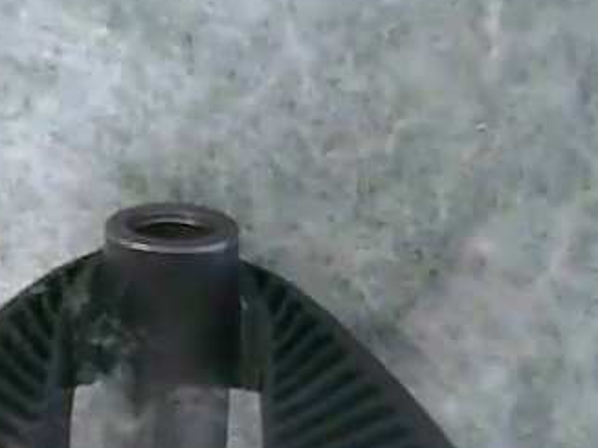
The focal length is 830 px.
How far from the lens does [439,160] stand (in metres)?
0.13

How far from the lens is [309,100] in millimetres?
128

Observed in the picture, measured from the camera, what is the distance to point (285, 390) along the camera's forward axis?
4.05 inches

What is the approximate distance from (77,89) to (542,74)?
7.2cm

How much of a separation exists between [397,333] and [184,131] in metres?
0.05

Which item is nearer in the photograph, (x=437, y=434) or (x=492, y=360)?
(x=437, y=434)

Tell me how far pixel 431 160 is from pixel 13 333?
68 mm

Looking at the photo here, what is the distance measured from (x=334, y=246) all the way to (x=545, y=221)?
34mm

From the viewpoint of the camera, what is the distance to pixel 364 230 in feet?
0.44

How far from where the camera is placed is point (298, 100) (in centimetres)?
12.7

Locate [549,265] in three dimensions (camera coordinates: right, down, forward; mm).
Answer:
(40, 6, 142)

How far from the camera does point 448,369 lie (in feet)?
0.47

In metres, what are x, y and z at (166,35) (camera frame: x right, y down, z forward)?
(-0.020, -0.028, 0.121)

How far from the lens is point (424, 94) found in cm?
13.1

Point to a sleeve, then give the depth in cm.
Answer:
[167, 349], 11.0 cm

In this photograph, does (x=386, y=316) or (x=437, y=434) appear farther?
(x=386, y=316)

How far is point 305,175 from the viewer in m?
0.13
